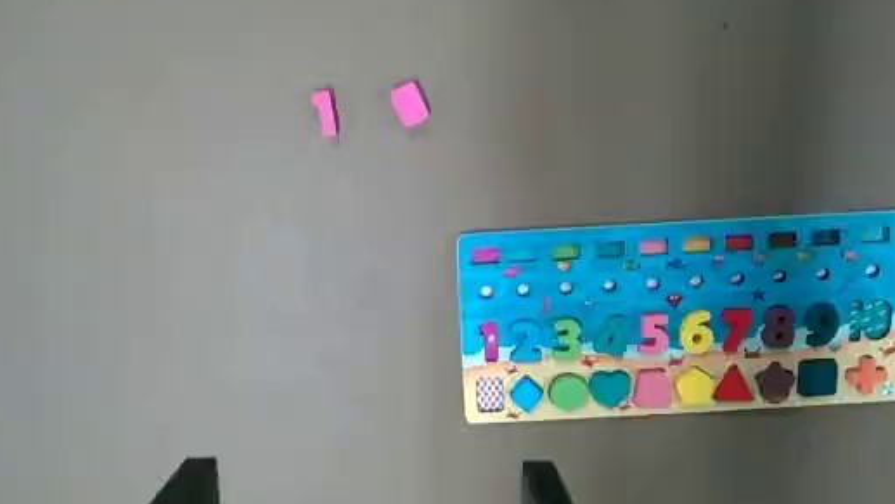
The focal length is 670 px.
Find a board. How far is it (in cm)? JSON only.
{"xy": [757, 314], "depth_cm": 59.8}
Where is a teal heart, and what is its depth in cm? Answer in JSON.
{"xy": [610, 385], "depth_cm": 61.4}
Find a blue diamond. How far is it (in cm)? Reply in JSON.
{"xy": [527, 394], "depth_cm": 61.7}
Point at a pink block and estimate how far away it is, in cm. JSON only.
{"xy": [407, 97], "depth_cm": 55.8}
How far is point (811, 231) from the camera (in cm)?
58.2
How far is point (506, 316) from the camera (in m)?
0.603
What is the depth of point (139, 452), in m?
0.642
